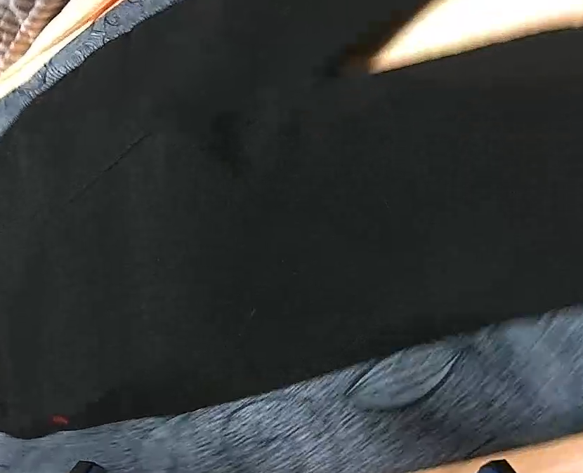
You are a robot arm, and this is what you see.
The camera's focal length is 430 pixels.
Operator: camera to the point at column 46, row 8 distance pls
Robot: about 31.9 cm
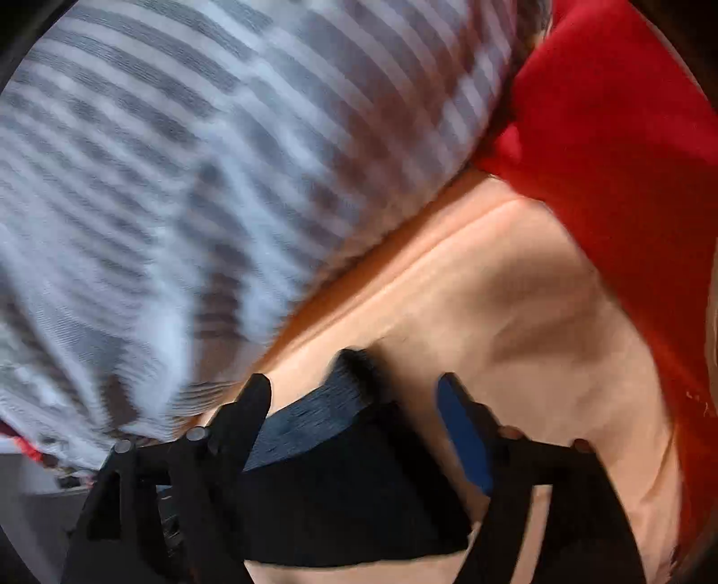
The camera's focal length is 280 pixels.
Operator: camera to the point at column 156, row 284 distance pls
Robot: about 13.4 cm
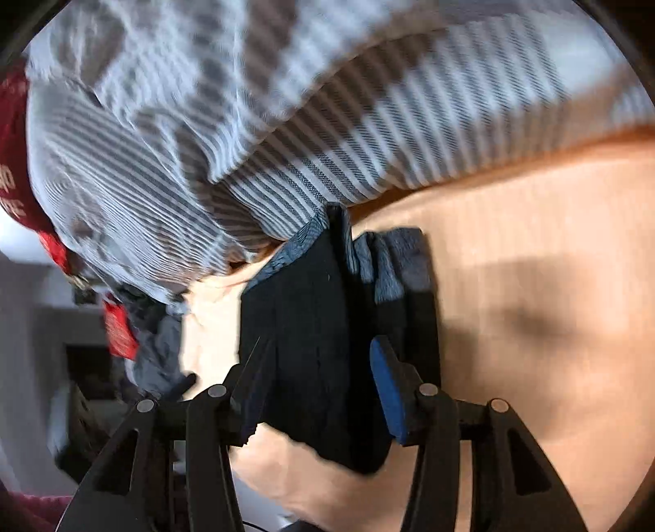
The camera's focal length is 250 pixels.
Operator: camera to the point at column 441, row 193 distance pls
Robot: about 21.3 cm
